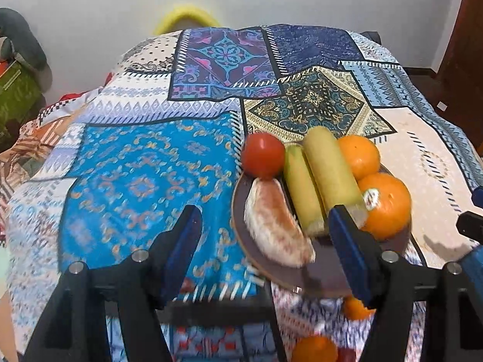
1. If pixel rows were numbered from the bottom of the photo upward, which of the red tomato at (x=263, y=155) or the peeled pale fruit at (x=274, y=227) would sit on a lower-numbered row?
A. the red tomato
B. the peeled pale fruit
B
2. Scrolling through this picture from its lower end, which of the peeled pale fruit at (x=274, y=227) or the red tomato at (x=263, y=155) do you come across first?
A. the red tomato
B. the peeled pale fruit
B
